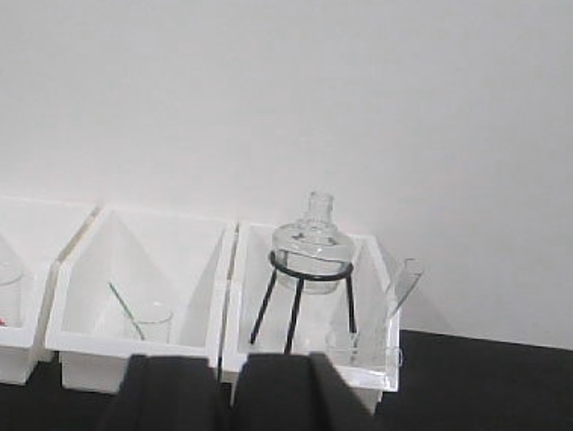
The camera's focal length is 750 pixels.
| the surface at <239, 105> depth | 30.9 inches |
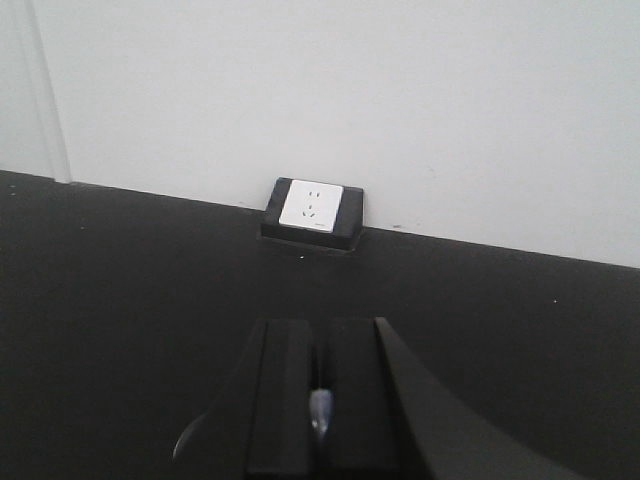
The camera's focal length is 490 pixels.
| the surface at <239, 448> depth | 2.9 inches |
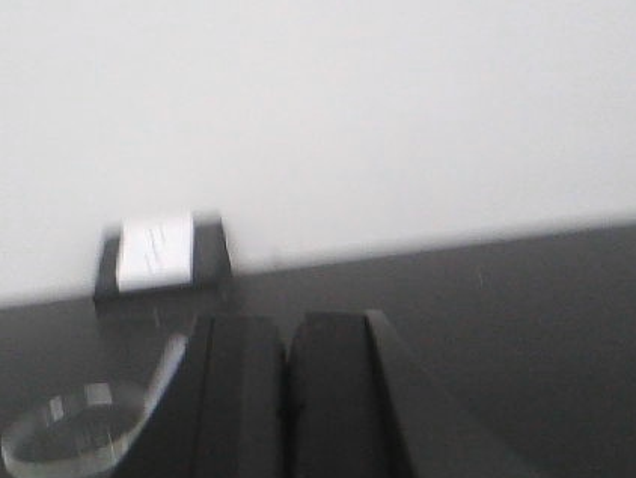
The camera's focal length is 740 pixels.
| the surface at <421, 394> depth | 3.7 inches |
